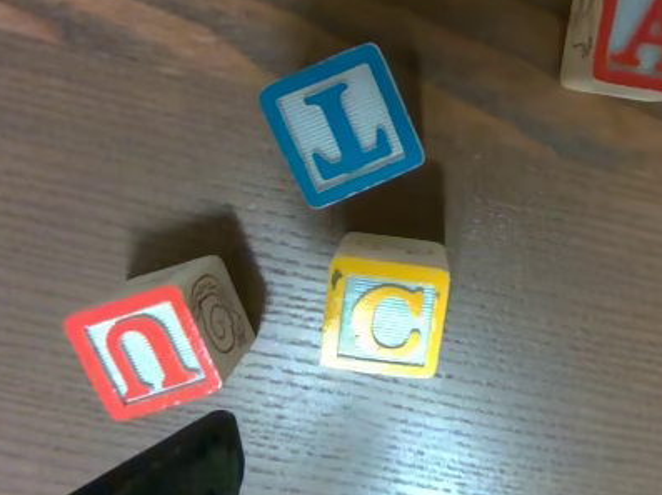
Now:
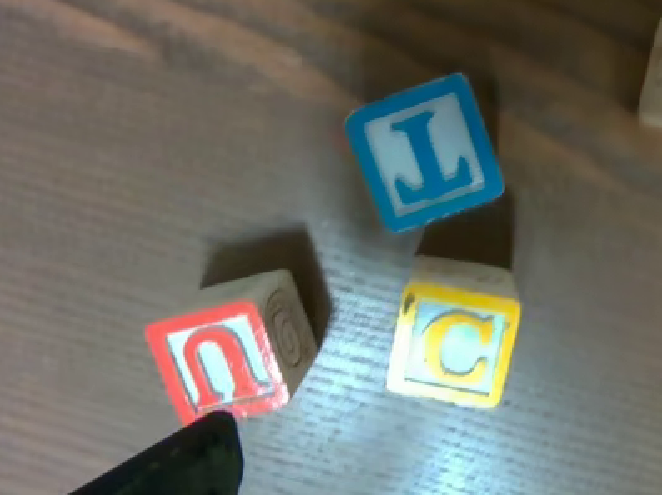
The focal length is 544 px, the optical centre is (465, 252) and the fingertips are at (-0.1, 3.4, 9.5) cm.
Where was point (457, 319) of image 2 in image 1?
[387, 292]
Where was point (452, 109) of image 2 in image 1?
[366, 79]
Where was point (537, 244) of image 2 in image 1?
[469, 215]
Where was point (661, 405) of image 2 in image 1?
[600, 367]
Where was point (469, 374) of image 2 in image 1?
[402, 346]
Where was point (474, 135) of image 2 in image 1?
[390, 105]
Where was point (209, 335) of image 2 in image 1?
[132, 325]
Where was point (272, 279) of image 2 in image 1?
[200, 264]
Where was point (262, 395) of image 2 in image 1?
[193, 383]
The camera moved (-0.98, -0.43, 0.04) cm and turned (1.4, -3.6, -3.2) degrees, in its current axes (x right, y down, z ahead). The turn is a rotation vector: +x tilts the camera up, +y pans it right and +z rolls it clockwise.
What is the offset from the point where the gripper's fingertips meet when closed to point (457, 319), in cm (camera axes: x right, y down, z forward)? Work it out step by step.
Match in image 1: (387, 292)
Lens distortion: small
With the camera's turn undone = (387, 292) rotated by (-1.4, 3.6, 3.2) degrees = (419, 302)
Shift in x = 419 − 457 = -38 px
Pixels from centre = 419 − 465 = -46 px
Depth = (focal length × move right − pixels from centre × move ahead) / shift = (544 × (-0.98) − (-46) × 0.04) / (-38) = (-533.12 − (-1.84)) / (-38) = -531.28 / (-38) = 14.0 cm
Right of the camera = (x − centre x) × depth / focal length = (457 − 465) × 14.0 / 544 = -0.2 cm
Down from the camera = (y − centre y) × depth / focal length = (319 − 252) × 14.0 / 544 = 1.7 cm
From the fingertips = (right, down, depth) − fingertips = (-0.2, 1.7, 14.0) − (-0.1, 3.4, 9.5) = (-0.1, -1.7, 4.5) cm
Between the fingers? no
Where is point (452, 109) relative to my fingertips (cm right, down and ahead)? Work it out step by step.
Match in image 1: (366, 79)
Lens distortion: small
With the camera's turn undone = (366, 79) rotated by (-1.4, 3.6, 3.2) degrees = (411, 91)
Shift in x = 411 − 452 = -41 px
Pixels from centre = 411 − 465 = -54 px
Depth = (focal length × move right − pixels from centre × move ahead) / shift = (544 × (-0.98) − (-54) × 0.04) / (-41) = (-533.12 − (-2.16)) / (-41) = -530.96 / (-41) = 13.0 cm
Right of the camera = (x − centre x) × depth / focal length = (452 − 465) × 13.0 / 544 = -0.3 cm
Down from the camera = (y − centre y) × depth / focal length = (109 − 252) × 13.0 / 544 = -3.4 cm
From the fingertips = (right, down, depth) − fingertips = (-0.3, -3.4, 13.0) − (-0.1, 3.4, 9.5) = (-0.2, -6.8, 3.5) cm
Between the fingers? no
